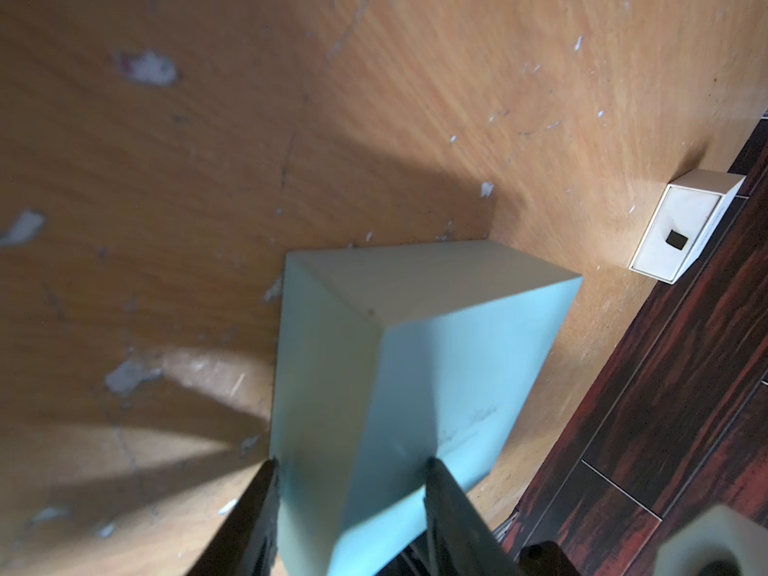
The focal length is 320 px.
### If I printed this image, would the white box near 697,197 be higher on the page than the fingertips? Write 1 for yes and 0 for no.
1

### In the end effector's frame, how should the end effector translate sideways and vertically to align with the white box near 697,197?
right: 30.3 centimetres and up: 3.0 centimetres

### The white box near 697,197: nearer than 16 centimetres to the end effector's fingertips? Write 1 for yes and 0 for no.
0

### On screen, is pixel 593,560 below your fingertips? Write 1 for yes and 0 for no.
1

